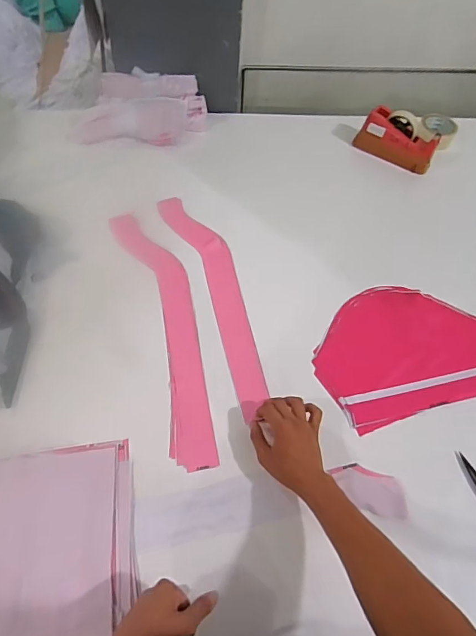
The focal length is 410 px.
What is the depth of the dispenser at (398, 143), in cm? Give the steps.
Opposite edges: (363, 124), (433, 156)
Real span ≈ 20.0 cm
Span in pixels = √((433 - 363)² + (156 - 124)²) = 77 px
Depth = focal length · real span / span in pixels = 410 · 20.0 / 77 = 106.5 cm
